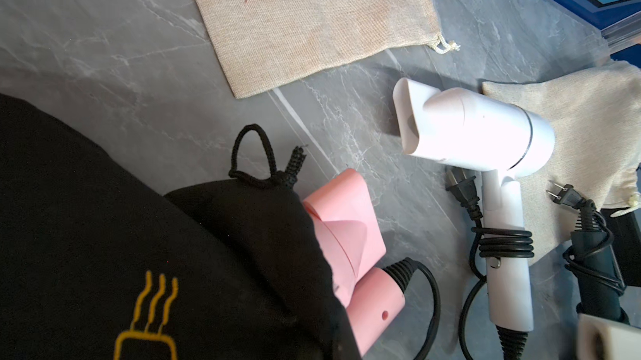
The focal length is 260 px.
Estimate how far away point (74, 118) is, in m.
0.15
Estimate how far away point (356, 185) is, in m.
0.17
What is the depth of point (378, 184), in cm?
23.9
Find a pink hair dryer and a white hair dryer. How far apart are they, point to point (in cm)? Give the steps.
Pink hair dryer: pixel (368, 292), depth ≈ 17.7 cm
White hair dryer: pixel (461, 129), depth ≈ 21.2 cm
Difference across the image ≈ 13.6 cm
Depth difference = 21.2 - 17.7 = 3.5 cm
Distance = √(difference across the image² + depth difference²) = √(13.6² + 3.5²) = 14.0 cm
